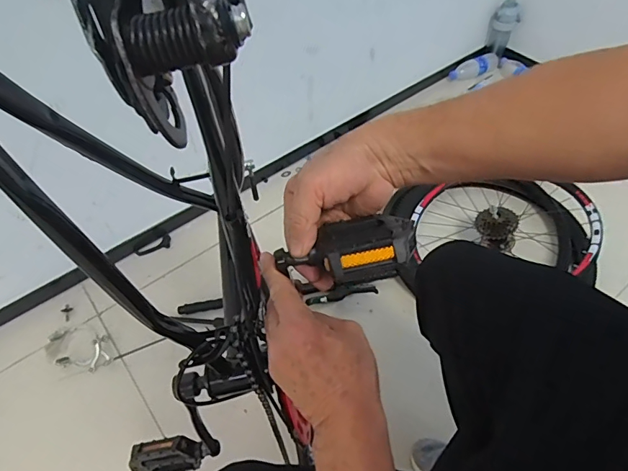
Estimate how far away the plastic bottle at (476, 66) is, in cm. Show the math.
Edge pixels: (448, 78), (498, 58)
True span ≈ 21.2 cm
Apparent span = √((498 - 448)² + (78 - 58)²) = 54 px
Focal length ≈ 440 px
Distance = focal length × true span / apparent span = 440 × 21.2 / 54 = 172.7 cm
